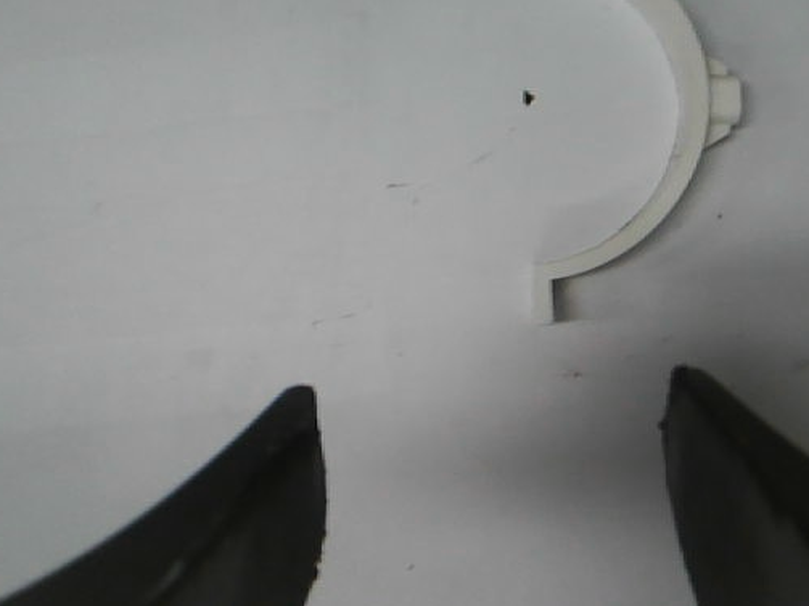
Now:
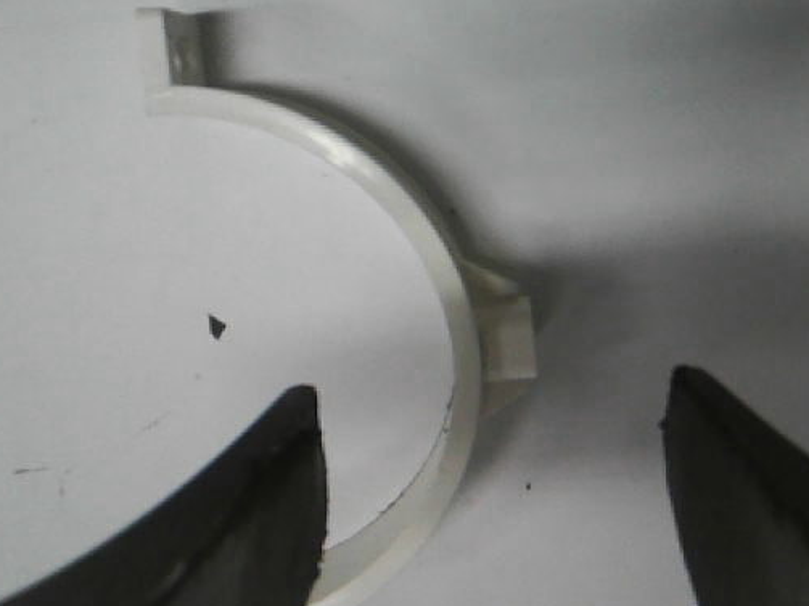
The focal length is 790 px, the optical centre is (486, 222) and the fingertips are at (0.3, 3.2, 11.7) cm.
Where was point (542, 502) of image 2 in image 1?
[729, 227]
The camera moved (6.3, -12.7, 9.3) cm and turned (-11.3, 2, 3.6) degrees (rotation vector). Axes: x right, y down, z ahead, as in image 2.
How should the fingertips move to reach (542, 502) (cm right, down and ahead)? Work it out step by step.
Same point in image 1: (729, 227)
Lens distortion: small
With the camera's turn undone = (729, 227) rotated by (11.3, -2, -3.6) degrees = (699, 55)
Shift in y = 55 - 502 = -447 px
Pixels from centre = 55 - 222 = -167 px
Depth = (focal length * move down - pixels from centre * move ahead) / shift = (790 * (-12.7) - (-167) * 9.3) / (-447) = (-10033 - (-1553.1)) / (-447) = -8479.9 / (-447) = 19.0 cm
Right of the camera = (x - centre x) * depth / focal length = (542 - 486) * 19.0 / 790 = 1.3 cm
Down from the camera = (y - centre y) * depth / focal length = (502 - 222) * 19.0 / 790 = 6.7 cm
Offset = (right, down, depth) - fingertips = (1.3, 6.7, 19.0) - (0.3, 3.2, 11.7) = (1.0, 3.5, 7.3) cm
If I closed now, would that point be between the fingertips? no
